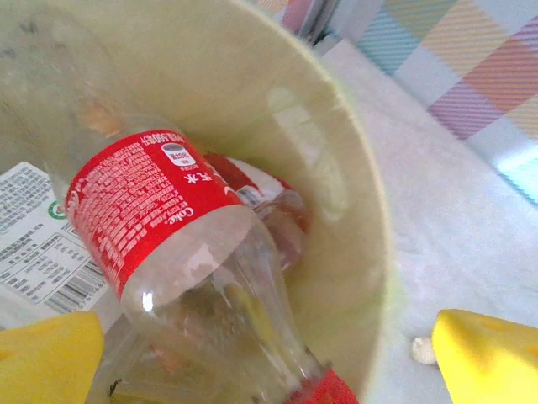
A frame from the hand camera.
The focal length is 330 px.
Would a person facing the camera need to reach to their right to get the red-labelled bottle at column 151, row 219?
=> yes
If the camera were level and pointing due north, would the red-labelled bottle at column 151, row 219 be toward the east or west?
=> west
